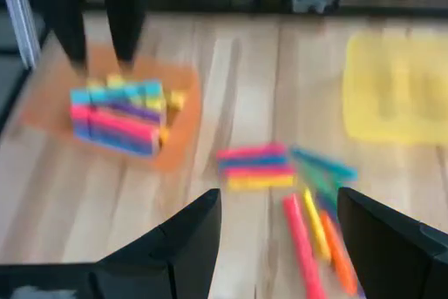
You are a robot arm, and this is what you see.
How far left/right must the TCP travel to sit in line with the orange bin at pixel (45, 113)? left by 27.9 centimetres
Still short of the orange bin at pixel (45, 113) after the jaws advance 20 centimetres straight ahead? yes
